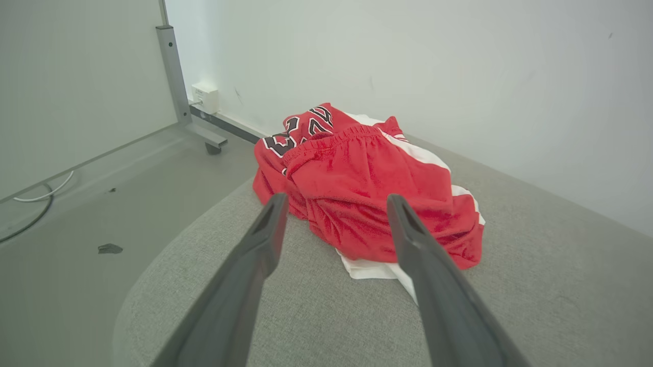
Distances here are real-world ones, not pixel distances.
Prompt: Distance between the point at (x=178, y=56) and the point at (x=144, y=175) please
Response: They're about 38.5 cm apart.

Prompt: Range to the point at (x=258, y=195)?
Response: Maybe 29.3 cm.

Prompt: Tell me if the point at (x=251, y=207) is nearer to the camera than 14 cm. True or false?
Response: false

